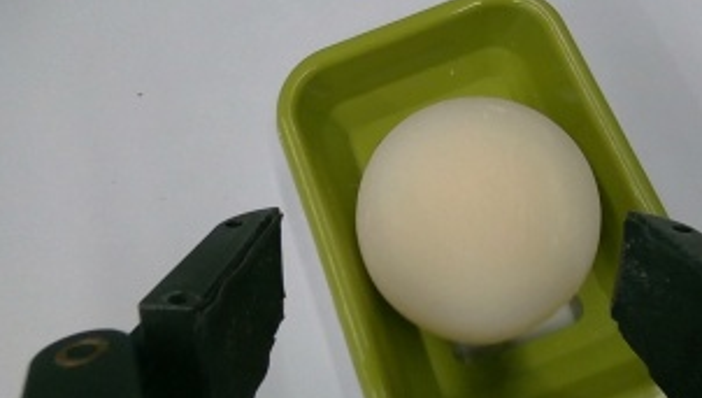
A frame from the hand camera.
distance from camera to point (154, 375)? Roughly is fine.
7 centimetres

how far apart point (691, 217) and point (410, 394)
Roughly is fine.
11 centimetres

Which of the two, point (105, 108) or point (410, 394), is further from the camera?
point (105, 108)

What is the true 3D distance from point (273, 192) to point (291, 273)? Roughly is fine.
3 centimetres

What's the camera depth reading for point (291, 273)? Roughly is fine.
18 centimetres

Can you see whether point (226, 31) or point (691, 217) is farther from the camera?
point (226, 31)

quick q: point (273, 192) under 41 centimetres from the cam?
yes

